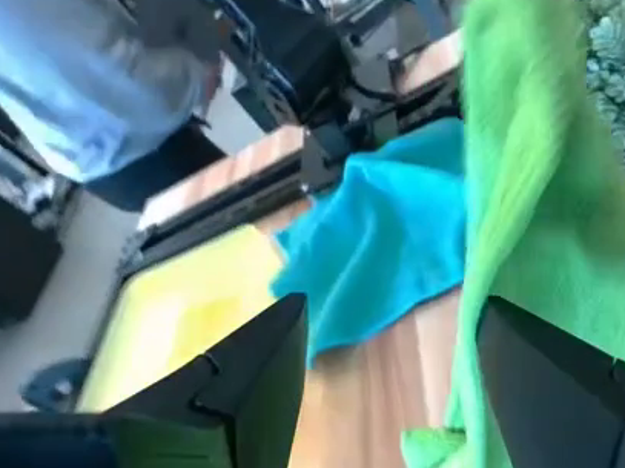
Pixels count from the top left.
depth of the spot at pixel (16,333)
A rough figure will do.

128 in

Depth reading at the spot at pixel (576,362)? A rough figure will do.

3 in

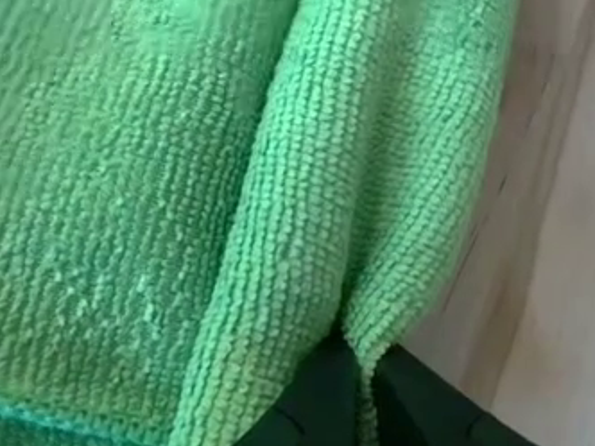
depth of the spot at pixel (346,210)
A rough figure will do.

4 in

Depth reading at the spot at pixel (352,246)? A rough figure will do.

4 in

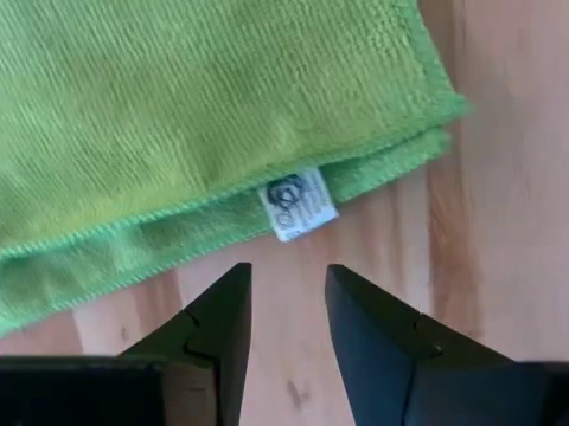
depth of the spot at pixel (466,212)
A rough figure will do.

5 in

Depth reading at the spot at pixel (262,105)? A rough figure will do.

5 in

